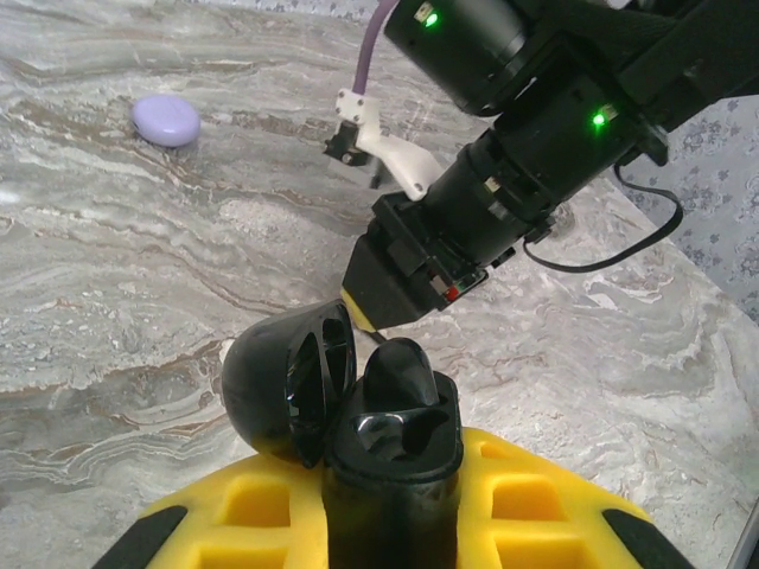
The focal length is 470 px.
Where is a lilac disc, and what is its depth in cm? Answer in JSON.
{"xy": [167, 121], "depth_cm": 35.3}
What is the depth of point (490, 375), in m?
0.35
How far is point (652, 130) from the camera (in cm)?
20.5
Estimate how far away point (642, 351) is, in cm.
44.4
